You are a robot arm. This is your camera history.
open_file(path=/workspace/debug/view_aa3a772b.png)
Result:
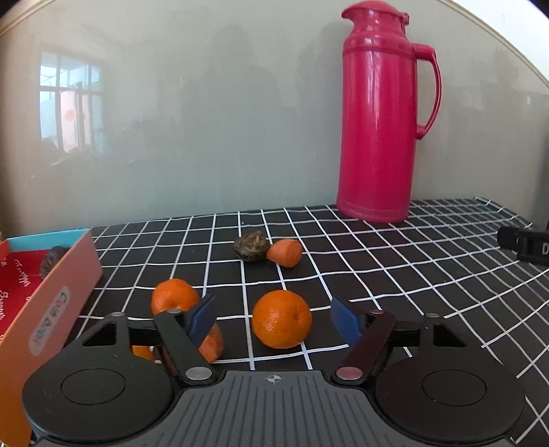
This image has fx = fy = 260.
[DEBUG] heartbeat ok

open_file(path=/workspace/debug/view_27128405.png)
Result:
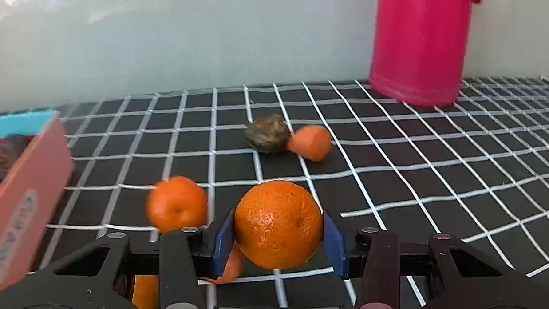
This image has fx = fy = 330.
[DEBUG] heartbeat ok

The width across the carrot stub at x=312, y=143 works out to 36 millimetres.
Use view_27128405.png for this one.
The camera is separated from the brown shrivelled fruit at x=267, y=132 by 293 millimetres.
